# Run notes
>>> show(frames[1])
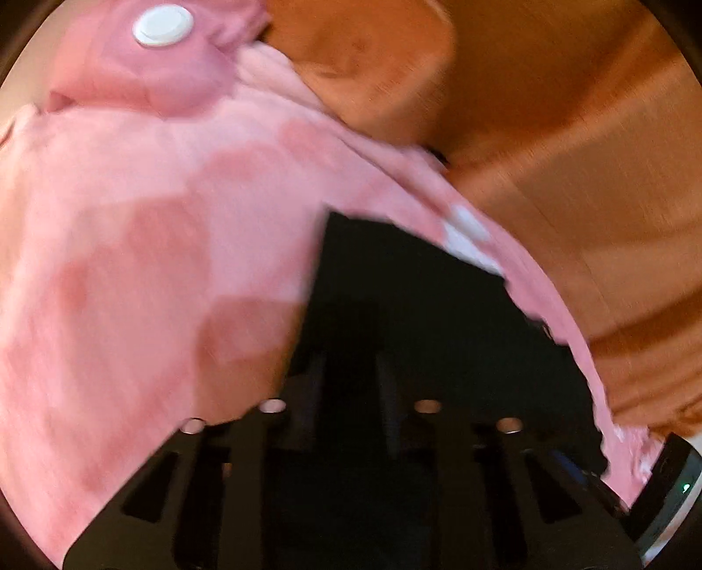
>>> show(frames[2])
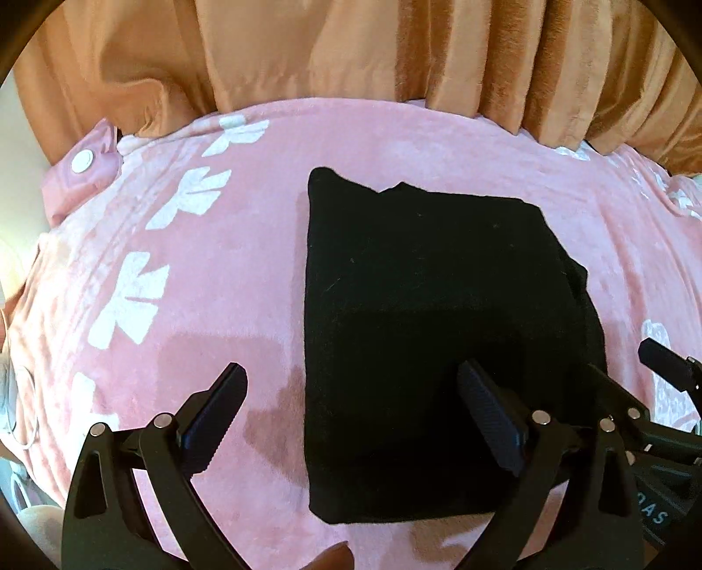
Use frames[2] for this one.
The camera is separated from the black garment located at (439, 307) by 14.0 centimetres.
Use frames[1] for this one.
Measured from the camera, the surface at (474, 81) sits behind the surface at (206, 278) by 5.0 centimetres.
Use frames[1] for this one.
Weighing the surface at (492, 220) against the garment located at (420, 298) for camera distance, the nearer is the garment located at (420, 298).
